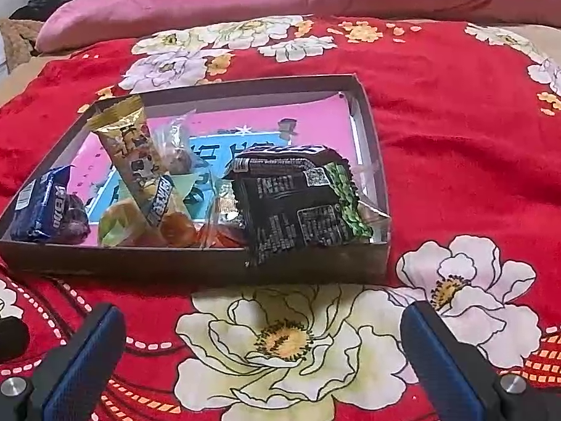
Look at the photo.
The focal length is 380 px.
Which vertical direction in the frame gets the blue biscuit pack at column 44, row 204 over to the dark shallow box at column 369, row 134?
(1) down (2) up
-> (2)
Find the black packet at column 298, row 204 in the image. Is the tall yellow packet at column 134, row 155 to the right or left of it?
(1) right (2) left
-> (2)
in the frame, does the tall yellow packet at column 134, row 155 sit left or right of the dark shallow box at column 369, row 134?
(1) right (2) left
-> (2)
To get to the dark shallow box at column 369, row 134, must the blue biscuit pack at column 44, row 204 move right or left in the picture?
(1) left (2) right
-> (2)
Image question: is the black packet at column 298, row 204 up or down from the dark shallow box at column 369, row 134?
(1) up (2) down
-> (2)
